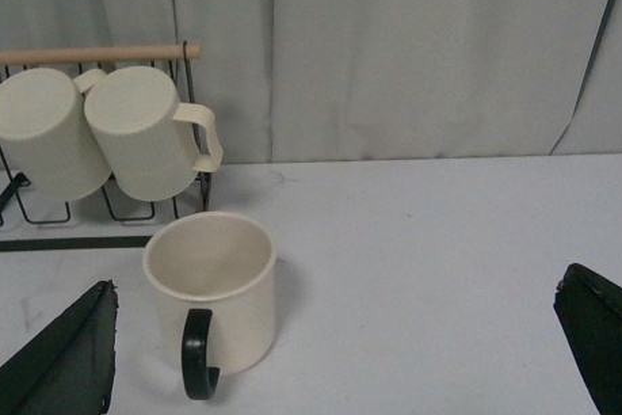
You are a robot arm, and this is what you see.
(1) What left-right shift would put the TCP in line with the cup @ x=209, y=263? (in centimetres)
Solution: 6.0 to the left
(2) Tell me the along-axis distance from the gripper's tips to the cup @ x=209, y=263. (in centimetres)
Solution: 26.4
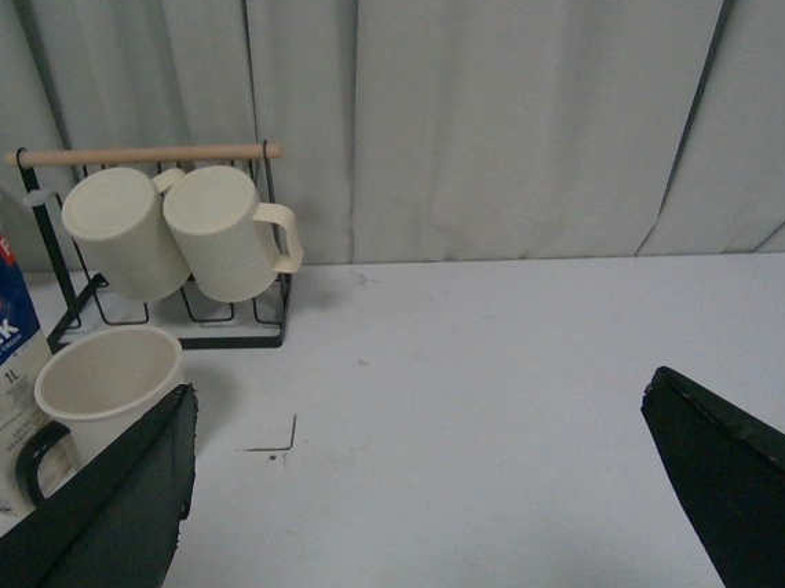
(3) What left-right shift would put the TCP in line with the cup @ x=216, y=215? (in centimetres)
Solution: 11.4 to the left
(4) Tell me the along-axis distance from the gripper's tips to the cup @ x=216, y=215. (in centimetres)
Solution: 30.8
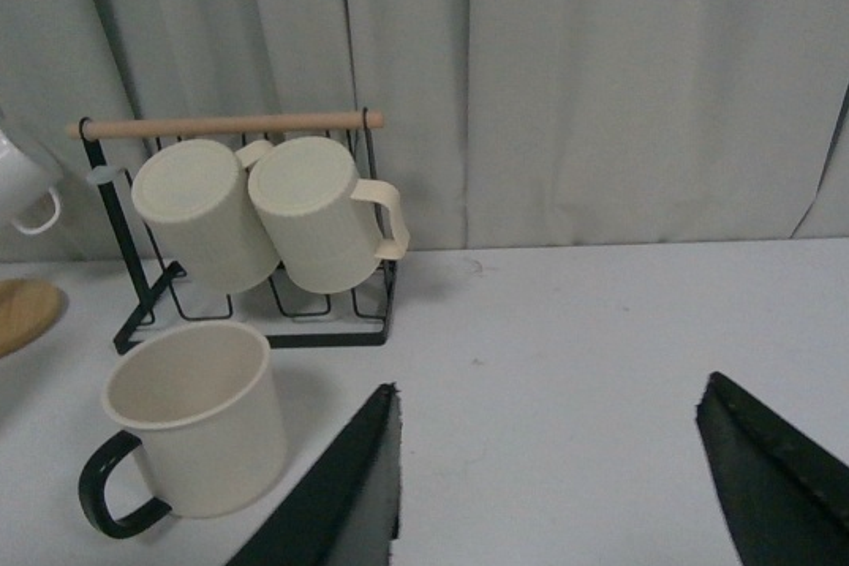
(5) What left-right shift would put the TCP in line with the cup @ x=190, y=399? (in centimetres)
Solution: 19.7 to the left
(6) Tell me the along-axis distance from the gripper's tips to the cup @ x=190, y=399. (in centimetres)
Solution: 23.7
